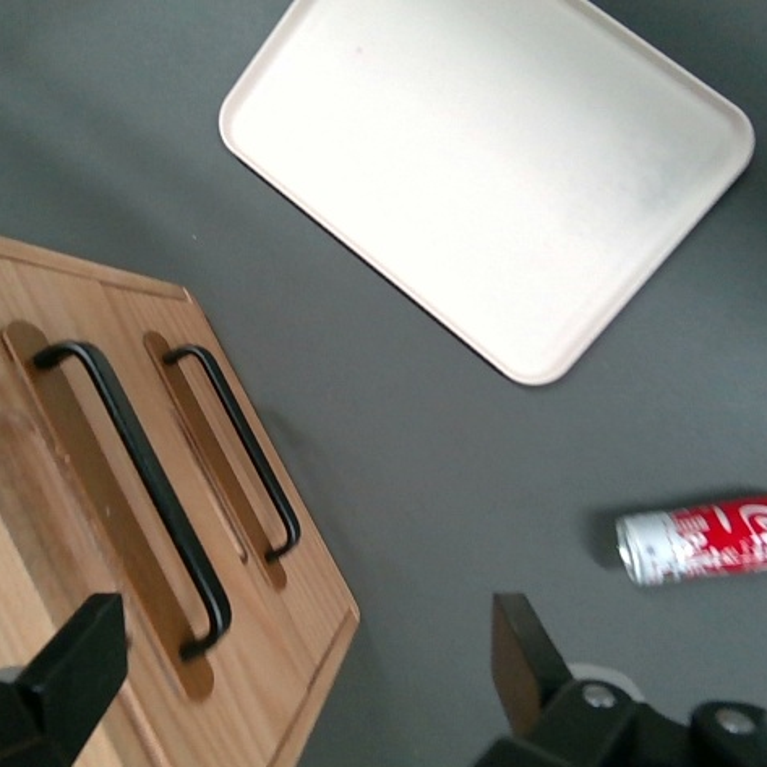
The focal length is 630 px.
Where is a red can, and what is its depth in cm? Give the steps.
Location: (758, 534)
Endpoints: (732, 502), (740, 571)
Apparent size = sqrt((740 - 732)^2 + (571 - 502)^2) = 69 px
Physical size: about 5.1 cm
Depth = focal length * physical size / apparent size = 630 * 5.1 / 69 = 46.6 cm
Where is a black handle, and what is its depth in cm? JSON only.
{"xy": [159, 487], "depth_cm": 31.0}
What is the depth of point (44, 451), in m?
0.293
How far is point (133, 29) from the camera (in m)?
0.578
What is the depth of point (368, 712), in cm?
57.5
